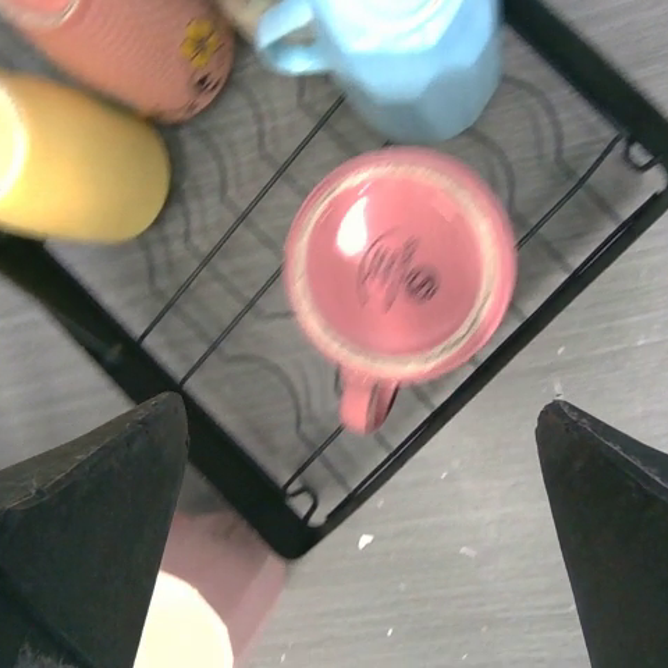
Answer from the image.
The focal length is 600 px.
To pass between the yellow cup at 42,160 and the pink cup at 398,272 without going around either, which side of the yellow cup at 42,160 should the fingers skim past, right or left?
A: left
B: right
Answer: B: right
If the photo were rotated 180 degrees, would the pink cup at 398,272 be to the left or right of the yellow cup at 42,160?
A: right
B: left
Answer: B: left
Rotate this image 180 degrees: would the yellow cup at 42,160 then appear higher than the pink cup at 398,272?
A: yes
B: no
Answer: B: no
